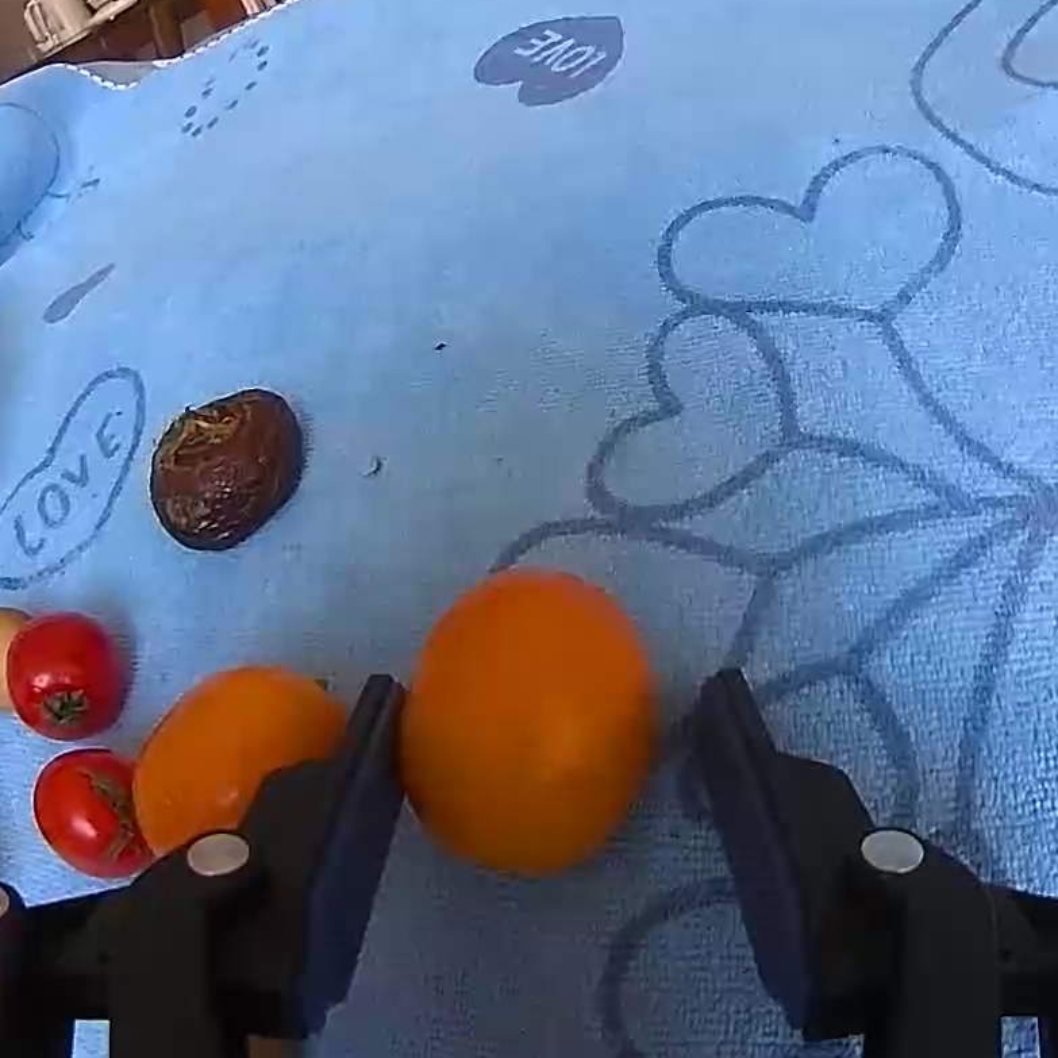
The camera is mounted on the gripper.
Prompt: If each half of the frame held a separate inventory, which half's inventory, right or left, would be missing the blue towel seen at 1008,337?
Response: Left

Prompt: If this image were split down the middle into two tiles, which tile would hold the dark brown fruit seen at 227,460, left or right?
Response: Left

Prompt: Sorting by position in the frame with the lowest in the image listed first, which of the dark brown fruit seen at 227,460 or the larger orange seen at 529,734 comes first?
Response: The larger orange

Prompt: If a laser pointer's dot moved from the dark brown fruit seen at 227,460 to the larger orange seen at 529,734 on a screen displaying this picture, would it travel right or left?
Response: Right

